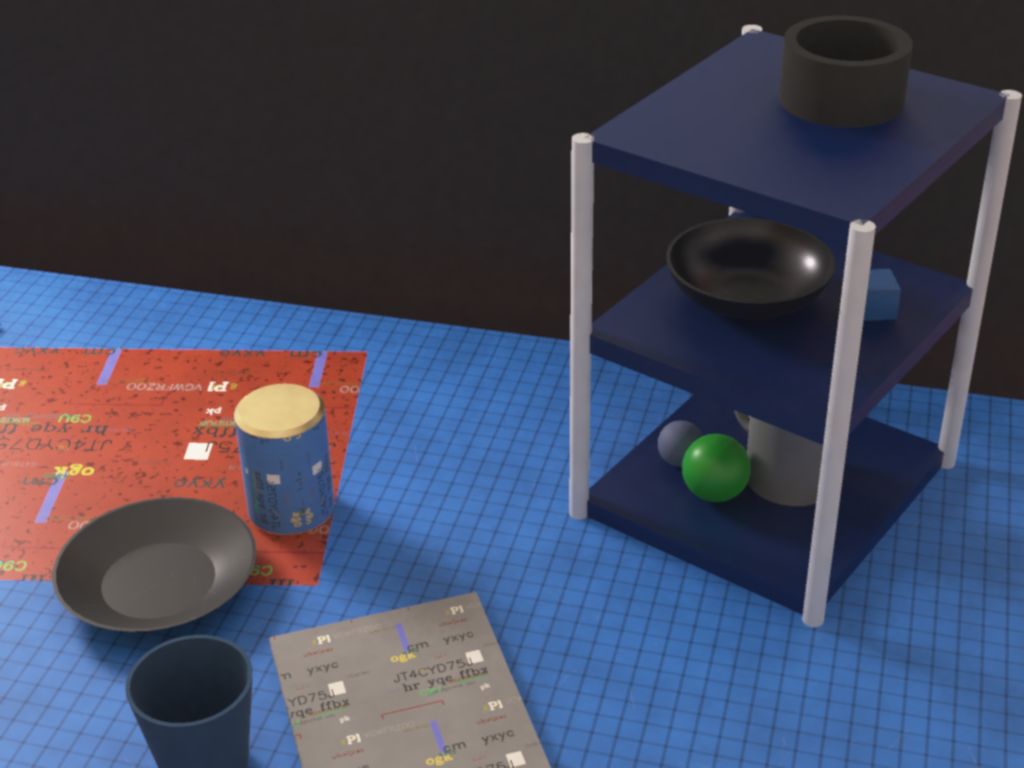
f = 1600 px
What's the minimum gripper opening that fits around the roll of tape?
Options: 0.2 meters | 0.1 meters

0.1 meters

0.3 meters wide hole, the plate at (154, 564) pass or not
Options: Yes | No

Yes

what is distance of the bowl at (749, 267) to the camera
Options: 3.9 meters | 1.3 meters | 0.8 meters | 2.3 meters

1.3 meters

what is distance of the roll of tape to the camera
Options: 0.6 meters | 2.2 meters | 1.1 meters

1.1 meters

